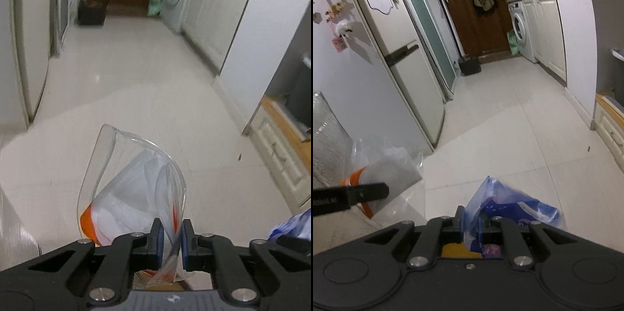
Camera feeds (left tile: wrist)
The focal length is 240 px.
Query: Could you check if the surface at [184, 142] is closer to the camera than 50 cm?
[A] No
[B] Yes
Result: [A] No
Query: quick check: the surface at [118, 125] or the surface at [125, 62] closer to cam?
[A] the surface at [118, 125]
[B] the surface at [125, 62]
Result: [A] the surface at [118, 125]
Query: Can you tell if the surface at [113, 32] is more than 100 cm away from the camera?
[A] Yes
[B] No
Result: [A] Yes
